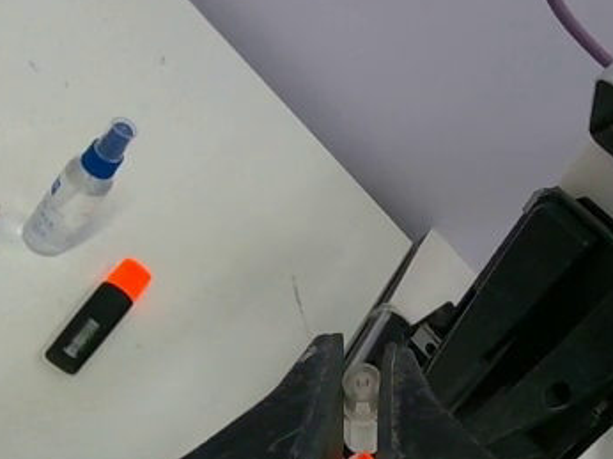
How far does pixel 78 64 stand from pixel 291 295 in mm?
282

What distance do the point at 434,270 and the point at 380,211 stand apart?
0.322ft

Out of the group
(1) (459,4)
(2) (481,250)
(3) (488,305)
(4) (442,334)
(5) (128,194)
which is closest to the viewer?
(3) (488,305)

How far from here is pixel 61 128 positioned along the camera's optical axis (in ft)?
1.990

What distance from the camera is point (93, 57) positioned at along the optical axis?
2.239 ft

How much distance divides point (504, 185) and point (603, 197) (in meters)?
0.624

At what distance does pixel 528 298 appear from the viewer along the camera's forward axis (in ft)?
0.708

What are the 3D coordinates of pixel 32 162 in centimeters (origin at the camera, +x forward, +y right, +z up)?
(56.8, -20.9, 5.1)

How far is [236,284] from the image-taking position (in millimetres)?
630

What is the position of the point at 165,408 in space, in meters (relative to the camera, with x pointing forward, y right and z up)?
(0.513, -0.101, -0.131)

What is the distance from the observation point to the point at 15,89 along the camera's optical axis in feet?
1.967

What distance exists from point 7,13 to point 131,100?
0.120 m

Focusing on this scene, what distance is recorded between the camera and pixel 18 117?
585 mm

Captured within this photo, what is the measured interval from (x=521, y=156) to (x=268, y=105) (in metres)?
0.301

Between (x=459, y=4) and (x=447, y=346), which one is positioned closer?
(x=447, y=346)

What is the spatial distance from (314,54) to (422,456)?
2.639 feet

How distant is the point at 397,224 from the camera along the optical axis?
35.69 inches

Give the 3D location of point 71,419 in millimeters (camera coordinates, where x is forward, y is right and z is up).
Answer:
(466, -152, -124)

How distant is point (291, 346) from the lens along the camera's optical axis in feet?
2.064

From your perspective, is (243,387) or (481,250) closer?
(243,387)

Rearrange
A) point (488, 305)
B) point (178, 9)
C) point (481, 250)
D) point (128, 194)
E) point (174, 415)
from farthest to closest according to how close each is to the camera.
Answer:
point (481, 250) → point (178, 9) → point (128, 194) → point (174, 415) → point (488, 305)

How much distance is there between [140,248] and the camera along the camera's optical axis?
1.919 ft
